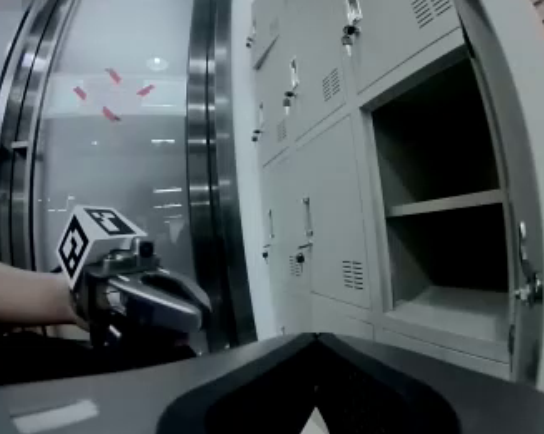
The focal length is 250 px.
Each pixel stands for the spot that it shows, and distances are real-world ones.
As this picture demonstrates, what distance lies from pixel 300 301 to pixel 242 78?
960 mm

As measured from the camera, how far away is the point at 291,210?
0.759 metres

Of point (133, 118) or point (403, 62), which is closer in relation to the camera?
point (403, 62)

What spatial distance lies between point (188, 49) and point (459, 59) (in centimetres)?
125.0

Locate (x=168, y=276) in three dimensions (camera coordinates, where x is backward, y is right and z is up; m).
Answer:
(-0.180, -0.076, -0.043)

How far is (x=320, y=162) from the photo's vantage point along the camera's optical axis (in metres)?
0.606

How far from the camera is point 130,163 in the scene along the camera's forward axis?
1.023m

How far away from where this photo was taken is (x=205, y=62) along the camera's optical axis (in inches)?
43.97

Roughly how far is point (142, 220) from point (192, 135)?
0.414m

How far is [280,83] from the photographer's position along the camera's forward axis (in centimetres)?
80.6

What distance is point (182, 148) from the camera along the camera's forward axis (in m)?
1.088

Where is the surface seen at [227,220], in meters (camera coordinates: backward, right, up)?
(-0.996, -0.177, -0.013)

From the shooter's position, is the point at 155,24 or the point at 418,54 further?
the point at 155,24

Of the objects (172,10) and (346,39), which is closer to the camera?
(346,39)

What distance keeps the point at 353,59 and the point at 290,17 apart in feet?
1.456

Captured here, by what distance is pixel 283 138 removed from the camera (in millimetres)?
794

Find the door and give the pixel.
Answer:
(523, 132)

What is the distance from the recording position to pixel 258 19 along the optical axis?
98.9 centimetres
